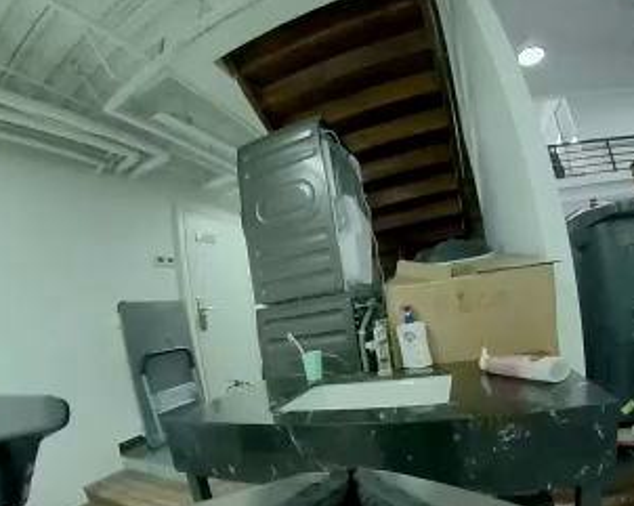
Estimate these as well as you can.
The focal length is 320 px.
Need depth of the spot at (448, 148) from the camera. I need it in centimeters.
~232.5 cm
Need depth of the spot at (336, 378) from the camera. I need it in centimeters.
~97.7 cm
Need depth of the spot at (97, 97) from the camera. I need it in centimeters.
~201.4 cm
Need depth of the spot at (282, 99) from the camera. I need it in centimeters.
~216.0 cm
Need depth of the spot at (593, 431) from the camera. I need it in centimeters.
~34.2 cm
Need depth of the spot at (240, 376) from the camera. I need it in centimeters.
~321.8 cm
